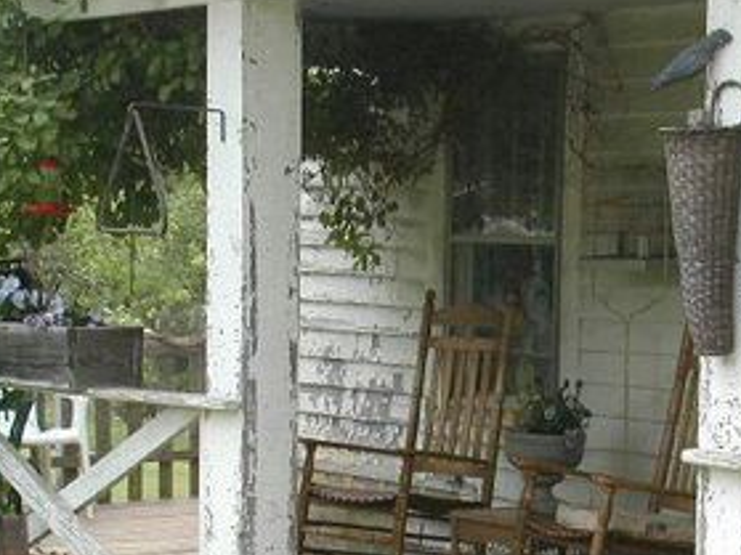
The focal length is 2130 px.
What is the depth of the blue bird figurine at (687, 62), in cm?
443.0
